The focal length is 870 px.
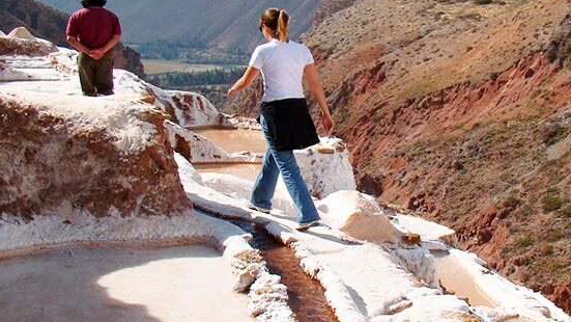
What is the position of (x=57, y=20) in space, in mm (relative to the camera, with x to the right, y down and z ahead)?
(-15217, -9396, 58712)

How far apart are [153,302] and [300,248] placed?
1.52 m

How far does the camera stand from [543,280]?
21028 mm

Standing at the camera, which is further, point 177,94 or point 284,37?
point 177,94

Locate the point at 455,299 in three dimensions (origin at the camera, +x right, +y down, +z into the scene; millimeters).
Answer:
(1092, 890, 5526)

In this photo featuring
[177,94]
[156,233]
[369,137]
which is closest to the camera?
[156,233]

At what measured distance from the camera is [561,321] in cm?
867

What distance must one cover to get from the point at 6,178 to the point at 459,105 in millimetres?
34372

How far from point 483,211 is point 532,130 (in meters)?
4.86

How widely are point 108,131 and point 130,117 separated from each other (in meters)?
0.25

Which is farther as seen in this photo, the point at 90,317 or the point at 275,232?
the point at 275,232

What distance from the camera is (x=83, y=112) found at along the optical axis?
684 cm

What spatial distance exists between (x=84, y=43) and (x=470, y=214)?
74.7ft

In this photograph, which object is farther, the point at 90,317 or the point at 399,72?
the point at 399,72

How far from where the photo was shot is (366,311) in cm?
549

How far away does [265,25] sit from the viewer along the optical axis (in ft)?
22.5

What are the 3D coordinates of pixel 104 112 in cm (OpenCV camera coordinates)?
(-142, -38, 689)

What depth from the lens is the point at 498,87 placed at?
123ft

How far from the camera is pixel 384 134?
43.3 m

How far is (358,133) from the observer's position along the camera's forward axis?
45684 mm

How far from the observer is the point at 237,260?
6101mm

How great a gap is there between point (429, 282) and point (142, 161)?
298 cm

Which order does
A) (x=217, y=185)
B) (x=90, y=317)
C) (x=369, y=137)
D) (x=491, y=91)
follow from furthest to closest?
(x=369, y=137) → (x=491, y=91) → (x=217, y=185) → (x=90, y=317)
